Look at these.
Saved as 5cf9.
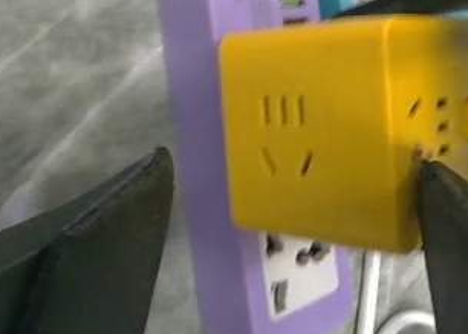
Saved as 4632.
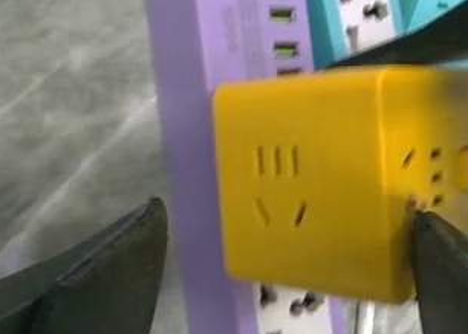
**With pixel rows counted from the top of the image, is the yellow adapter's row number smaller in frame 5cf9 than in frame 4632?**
Yes.

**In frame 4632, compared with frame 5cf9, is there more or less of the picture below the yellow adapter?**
Less.

